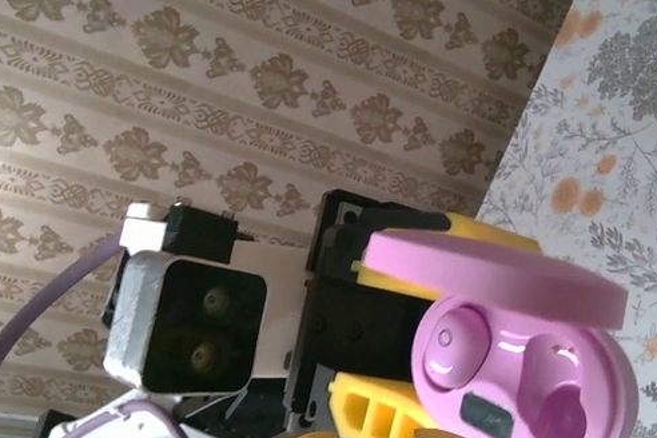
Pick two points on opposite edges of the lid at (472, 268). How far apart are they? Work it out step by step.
Physical span ≈ 5.3 cm
Edge pixels: (369, 243), (626, 307)
Span in the image = √((626 - 369)² + (307 - 243)²) = 265 px
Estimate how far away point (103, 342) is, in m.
0.71
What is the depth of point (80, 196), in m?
0.64
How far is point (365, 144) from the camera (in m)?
0.71
